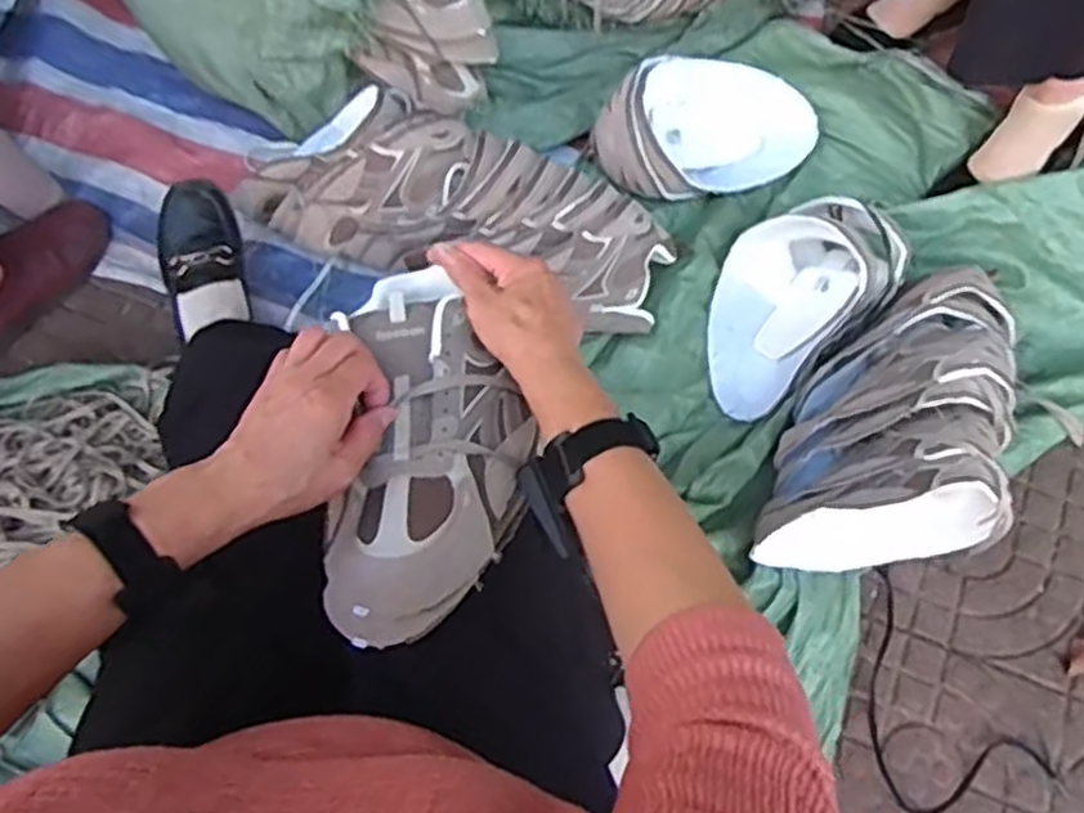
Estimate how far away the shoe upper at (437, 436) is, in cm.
57.7
